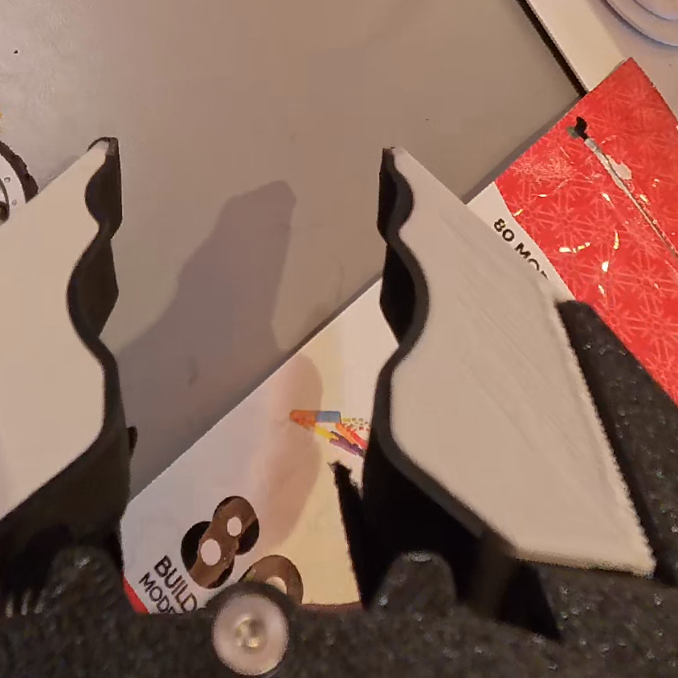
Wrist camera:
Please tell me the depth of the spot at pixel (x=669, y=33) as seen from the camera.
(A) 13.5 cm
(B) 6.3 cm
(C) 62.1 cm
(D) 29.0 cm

(D) 29.0 cm

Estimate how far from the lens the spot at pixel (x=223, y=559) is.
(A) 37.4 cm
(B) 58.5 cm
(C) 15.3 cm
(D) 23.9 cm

(C) 15.3 cm

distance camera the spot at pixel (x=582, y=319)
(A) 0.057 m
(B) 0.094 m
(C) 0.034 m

(B) 0.094 m

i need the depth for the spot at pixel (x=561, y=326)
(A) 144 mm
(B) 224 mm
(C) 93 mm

(C) 93 mm

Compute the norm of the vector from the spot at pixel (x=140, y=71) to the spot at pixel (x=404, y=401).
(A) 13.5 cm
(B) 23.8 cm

(A) 13.5 cm

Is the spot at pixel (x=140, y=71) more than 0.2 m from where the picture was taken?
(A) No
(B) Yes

(A) No

